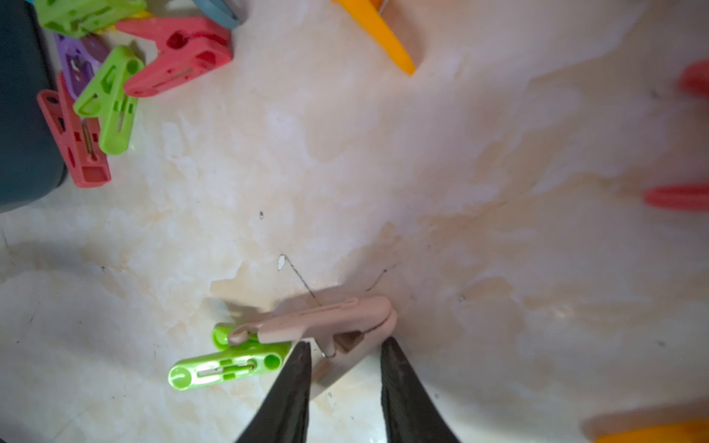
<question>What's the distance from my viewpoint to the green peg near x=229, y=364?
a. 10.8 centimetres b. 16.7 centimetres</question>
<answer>a.</answer>
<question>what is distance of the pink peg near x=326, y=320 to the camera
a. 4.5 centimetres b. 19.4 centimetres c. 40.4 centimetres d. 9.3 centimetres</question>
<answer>d.</answer>
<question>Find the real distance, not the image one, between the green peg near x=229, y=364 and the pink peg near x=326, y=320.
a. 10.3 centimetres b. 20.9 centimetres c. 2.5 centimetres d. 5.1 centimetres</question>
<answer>d.</answer>
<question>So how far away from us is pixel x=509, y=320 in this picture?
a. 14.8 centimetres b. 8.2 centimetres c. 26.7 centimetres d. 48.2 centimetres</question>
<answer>b.</answer>
